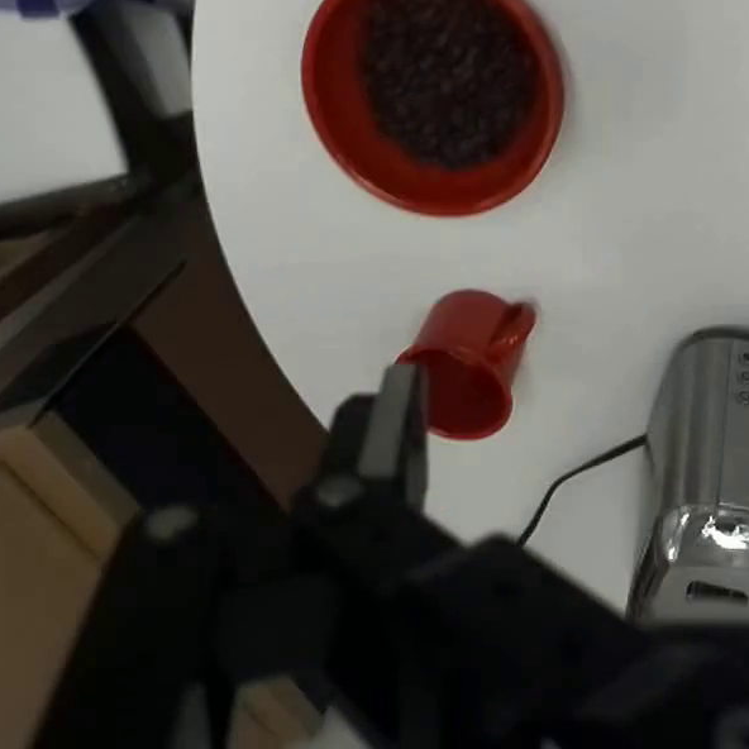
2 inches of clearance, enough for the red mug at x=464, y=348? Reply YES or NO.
NO
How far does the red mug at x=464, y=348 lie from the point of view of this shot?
Estimated at 67.0 centimeters.
